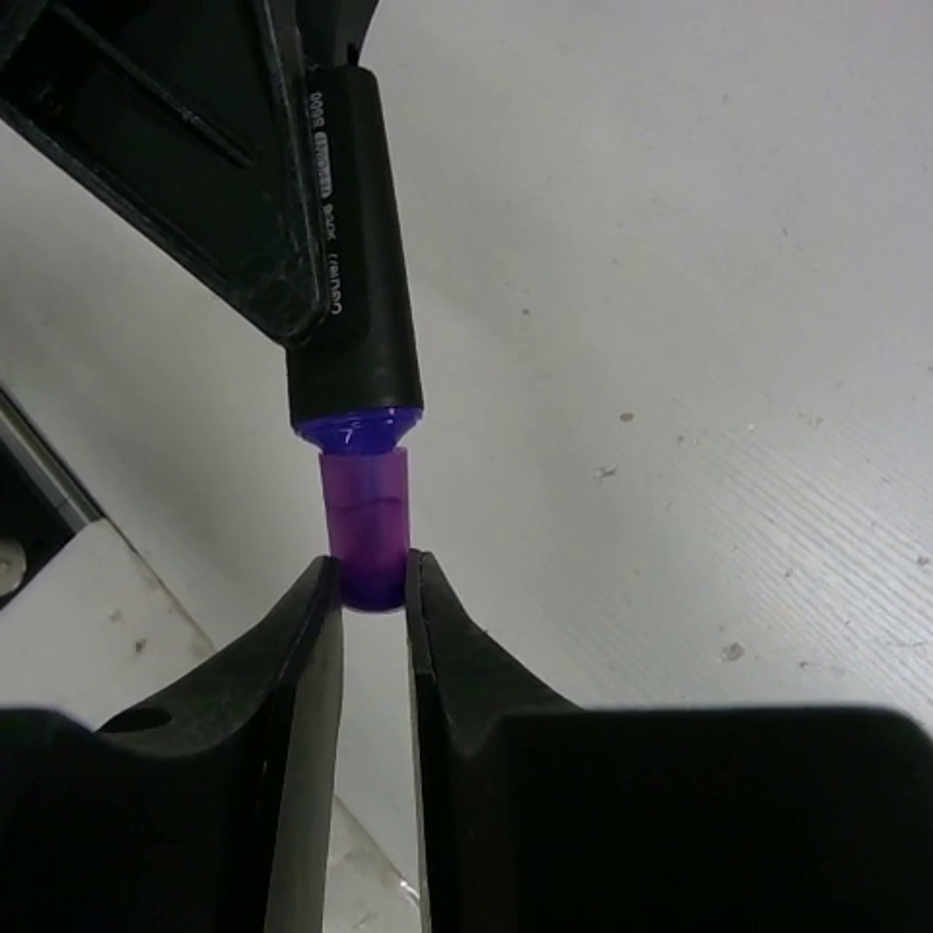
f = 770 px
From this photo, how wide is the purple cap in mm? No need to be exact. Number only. 15
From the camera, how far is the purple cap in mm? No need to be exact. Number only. 143
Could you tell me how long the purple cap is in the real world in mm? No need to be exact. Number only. 29
